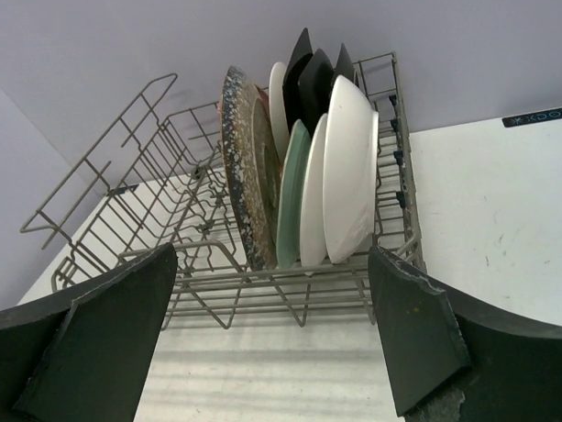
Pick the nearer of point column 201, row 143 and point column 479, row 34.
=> Comparing how far point column 201, row 143 and point column 479, row 34 are from the camera, the nearer is point column 479, row 34.
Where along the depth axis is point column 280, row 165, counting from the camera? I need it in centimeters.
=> Looking through the camera, point column 280, row 165 is about 46.7 cm away.
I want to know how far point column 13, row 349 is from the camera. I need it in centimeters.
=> Seen from the camera, point column 13, row 349 lies at a depth of 6.2 cm.
